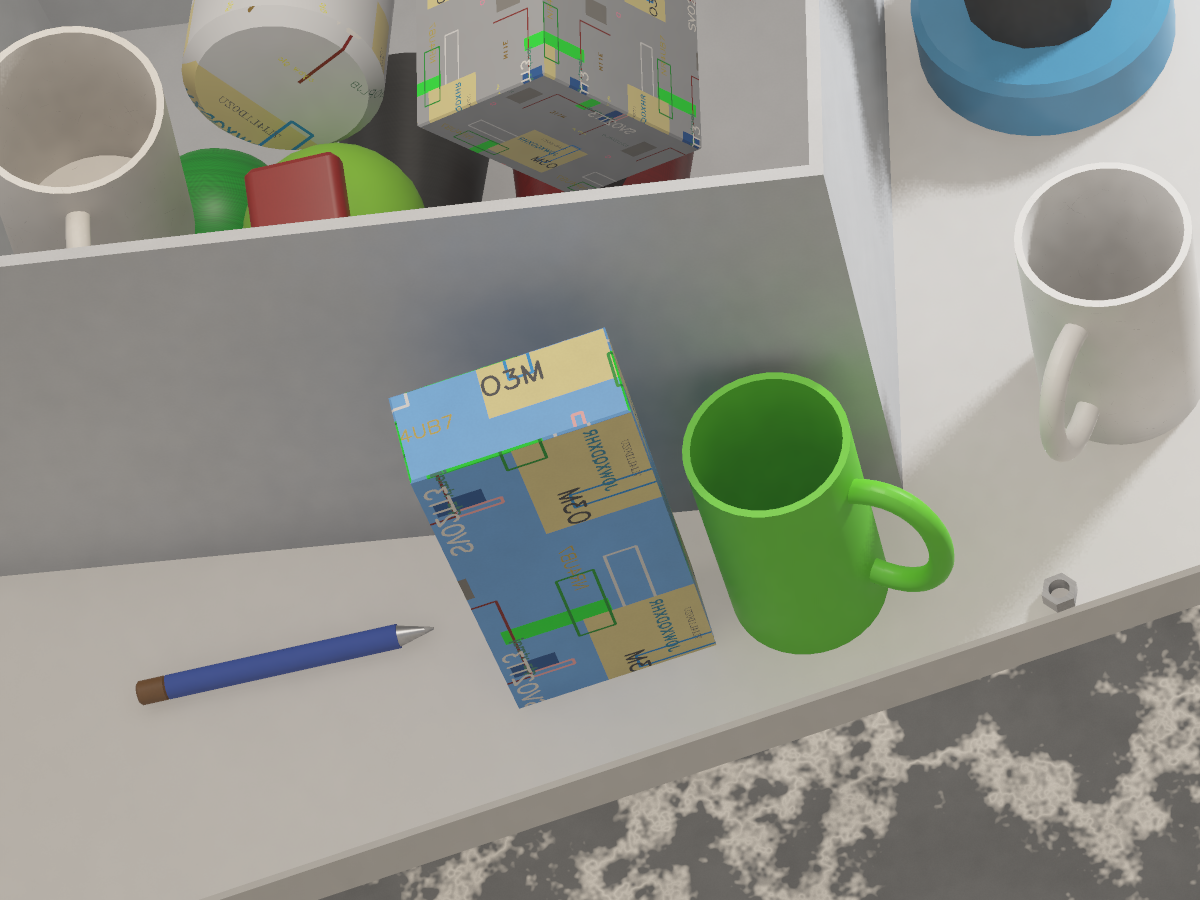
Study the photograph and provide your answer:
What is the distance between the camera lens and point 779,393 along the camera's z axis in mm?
1318

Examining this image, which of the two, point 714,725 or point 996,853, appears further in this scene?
point 996,853

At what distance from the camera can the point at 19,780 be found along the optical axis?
1.41m

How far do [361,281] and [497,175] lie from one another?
25.9cm

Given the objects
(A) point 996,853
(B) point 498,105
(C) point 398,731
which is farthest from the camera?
(A) point 996,853

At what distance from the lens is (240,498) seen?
4.630ft

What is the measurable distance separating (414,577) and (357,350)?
0.14m

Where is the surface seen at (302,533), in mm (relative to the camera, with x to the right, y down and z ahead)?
(-126, 35, 1435)

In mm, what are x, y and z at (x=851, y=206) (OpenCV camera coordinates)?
(96, -93, 1304)

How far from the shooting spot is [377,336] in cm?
130.8

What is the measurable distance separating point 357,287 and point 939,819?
44.72 inches

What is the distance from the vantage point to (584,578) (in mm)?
1313

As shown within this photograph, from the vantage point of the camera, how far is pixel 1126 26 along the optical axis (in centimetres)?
145.7

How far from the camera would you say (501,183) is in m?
1.52

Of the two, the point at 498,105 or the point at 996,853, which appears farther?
the point at 996,853

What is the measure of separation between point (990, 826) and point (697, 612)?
100.4 centimetres

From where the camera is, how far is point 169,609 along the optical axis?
144.2cm
